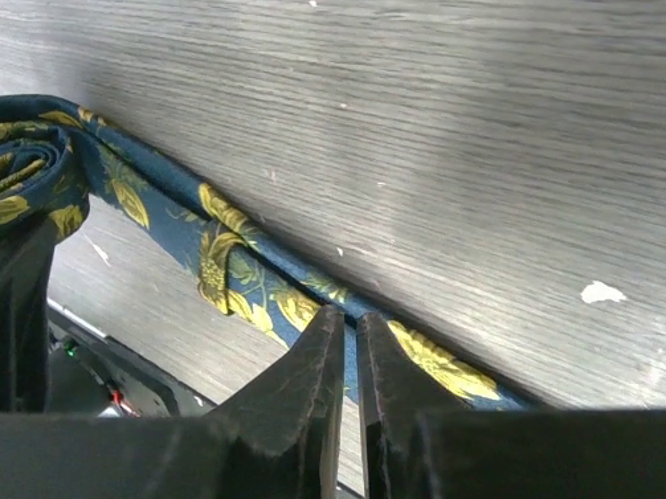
(1) Which lies at a shorter distance from the camera: the surface at (86, 270) or the surface at (179, 289)?
Solution: the surface at (179, 289)
(2) Is the surface at (417, 114) more than 20 cm from where the picture was taken? (yes/no)
Solution: no
(3) Quick one: the surface at (302, 204) nearer the lens than the surface at (462, 188)? (yes/no)
Solution: no
(4) Depth estimate for the surface at (597, 233), please.
Solution: roughly 12.3 cm
(5) The surface at (462, 188) is how far from the surface at (597, 233)?
Solution: roughly 3.3 cm
(6) Please report the distance between the lens and the surface at (517, 291).
Solution: roughly 14.9 cm
(7) Now find how far the surface at (302, 204) is from the surface at (86, 270).
Solution: roughly 23.6 cm
